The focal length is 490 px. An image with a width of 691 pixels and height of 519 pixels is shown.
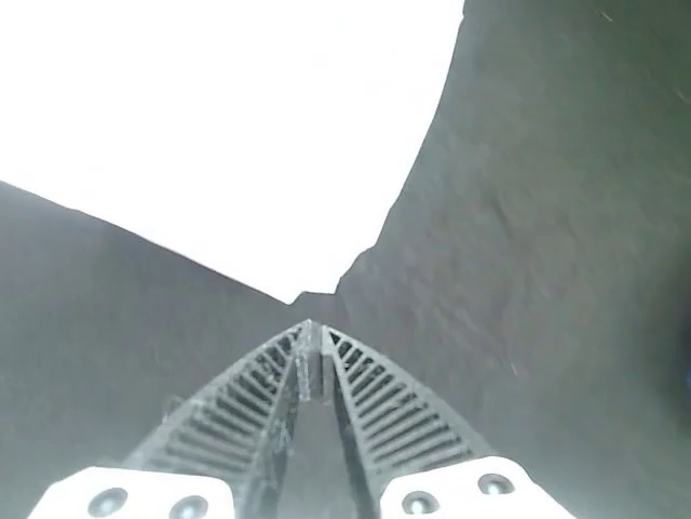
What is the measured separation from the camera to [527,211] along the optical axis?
21.4 centimetres

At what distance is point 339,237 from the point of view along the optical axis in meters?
0.21

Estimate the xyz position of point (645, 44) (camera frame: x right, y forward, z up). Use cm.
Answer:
(13.3, 21.5, 9.1)

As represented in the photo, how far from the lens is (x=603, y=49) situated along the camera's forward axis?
214 mm

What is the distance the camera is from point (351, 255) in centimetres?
21.1

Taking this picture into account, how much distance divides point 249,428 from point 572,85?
0.20 meters

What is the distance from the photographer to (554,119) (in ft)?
0.70

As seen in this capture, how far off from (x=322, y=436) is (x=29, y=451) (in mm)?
124

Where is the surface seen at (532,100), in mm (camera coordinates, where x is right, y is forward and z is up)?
(83, 213, 66)

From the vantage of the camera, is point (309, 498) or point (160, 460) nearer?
point (160, 460)

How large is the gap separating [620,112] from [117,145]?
0.708 ft

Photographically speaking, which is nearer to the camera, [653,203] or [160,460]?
[160,460]

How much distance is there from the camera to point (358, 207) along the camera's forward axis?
210 millimetres

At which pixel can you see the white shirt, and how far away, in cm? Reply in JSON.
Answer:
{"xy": [215, 119], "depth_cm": 20.7}

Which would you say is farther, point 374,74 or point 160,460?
point 374,74

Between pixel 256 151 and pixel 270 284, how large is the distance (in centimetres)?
5.7

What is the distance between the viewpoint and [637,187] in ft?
0.71

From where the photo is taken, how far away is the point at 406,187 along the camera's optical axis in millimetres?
211
